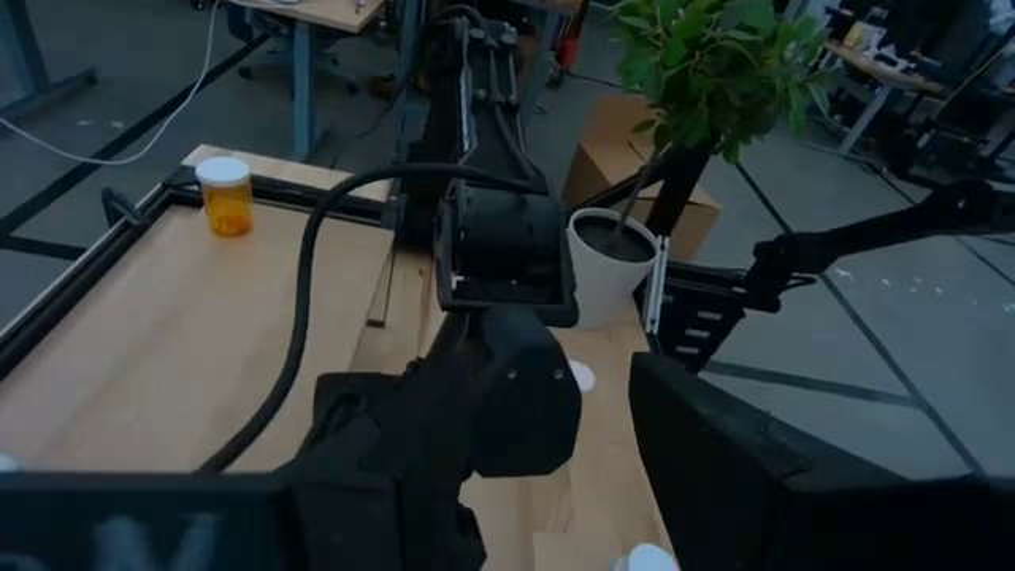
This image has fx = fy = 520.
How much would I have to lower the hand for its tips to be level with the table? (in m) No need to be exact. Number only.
0.26
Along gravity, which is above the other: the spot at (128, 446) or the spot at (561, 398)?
spot at (561, 398)
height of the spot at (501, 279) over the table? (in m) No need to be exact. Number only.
0.16
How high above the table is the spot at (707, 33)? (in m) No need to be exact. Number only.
0.27
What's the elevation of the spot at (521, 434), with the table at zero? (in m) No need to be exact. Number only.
0.13
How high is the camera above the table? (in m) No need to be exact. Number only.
0.34
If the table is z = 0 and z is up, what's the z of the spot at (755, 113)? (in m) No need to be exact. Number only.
0.21
